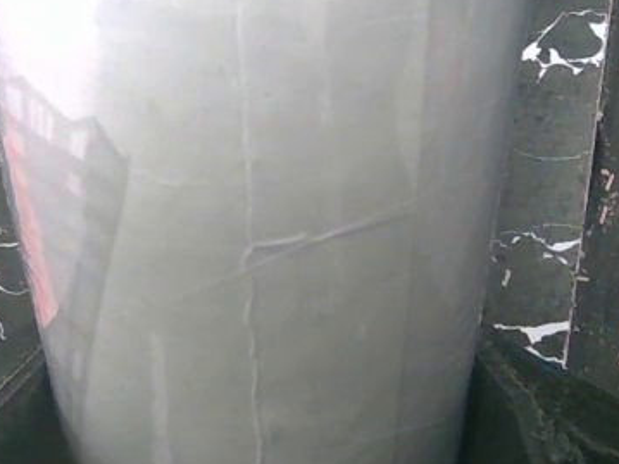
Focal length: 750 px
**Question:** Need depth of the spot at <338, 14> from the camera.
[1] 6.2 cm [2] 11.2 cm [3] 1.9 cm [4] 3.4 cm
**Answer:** 1

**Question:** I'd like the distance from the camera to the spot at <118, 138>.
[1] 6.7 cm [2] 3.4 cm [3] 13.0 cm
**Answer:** 1

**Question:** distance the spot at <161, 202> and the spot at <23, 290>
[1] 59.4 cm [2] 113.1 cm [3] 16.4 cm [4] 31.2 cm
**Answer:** 4

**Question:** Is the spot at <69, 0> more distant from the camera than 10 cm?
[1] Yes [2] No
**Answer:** 2

